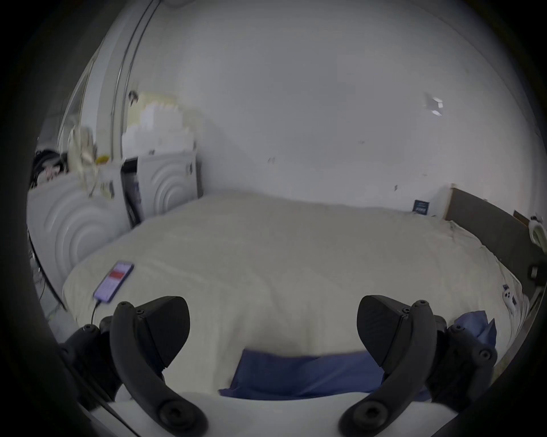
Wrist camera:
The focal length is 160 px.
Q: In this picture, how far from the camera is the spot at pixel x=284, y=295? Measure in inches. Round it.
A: In camera coordinates, the spot at pixel x=284, y=295 has a depth of 14in.
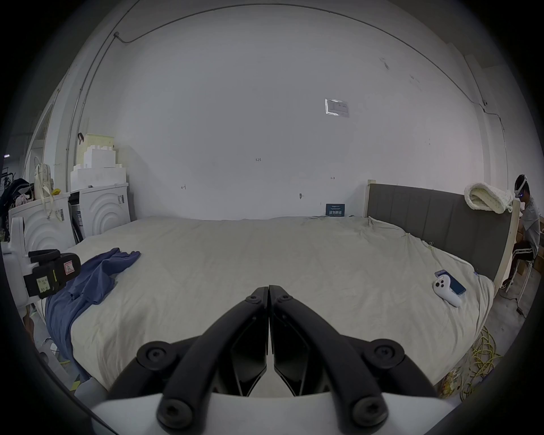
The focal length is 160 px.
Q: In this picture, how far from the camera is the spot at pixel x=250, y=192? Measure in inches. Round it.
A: In camera coordinates, the spot at pixel x=250, y=192 has a depth of 49in.
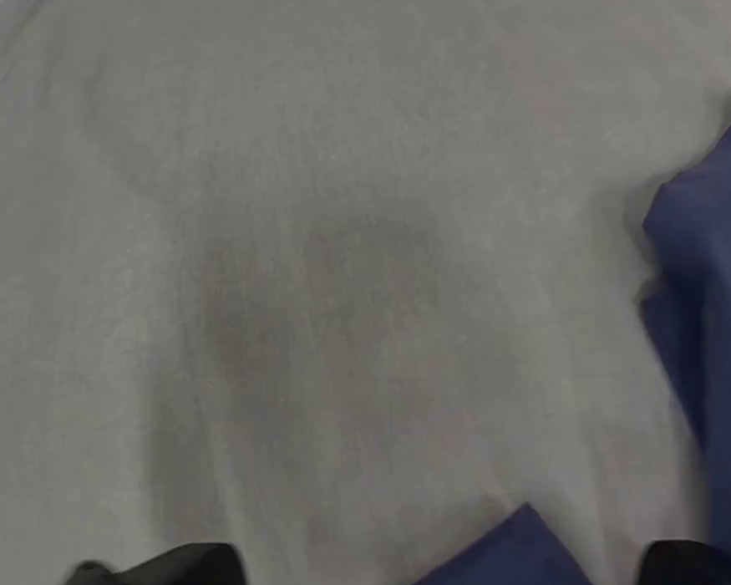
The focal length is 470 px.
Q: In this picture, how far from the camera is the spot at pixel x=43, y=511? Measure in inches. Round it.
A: In camera coordinates, the spot at pixel x=43, y=511 has a depth of 5in.
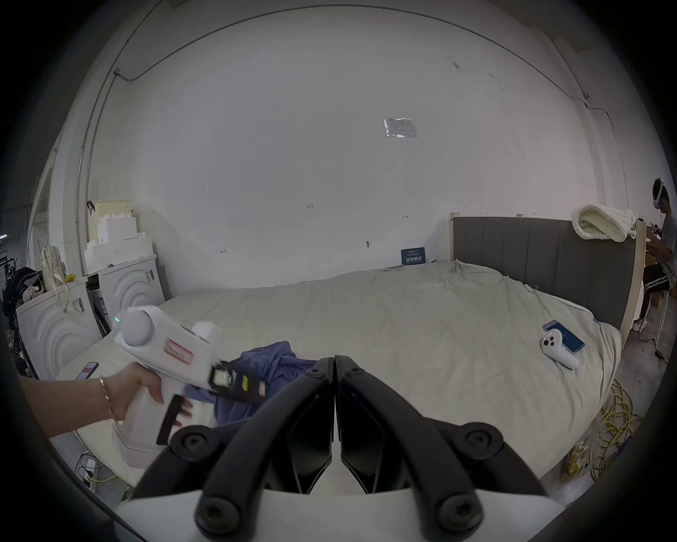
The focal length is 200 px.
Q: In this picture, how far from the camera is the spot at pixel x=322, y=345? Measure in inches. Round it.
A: In camera coordinates, the spot at pixel x=322, y=345 has a depth of 21in.
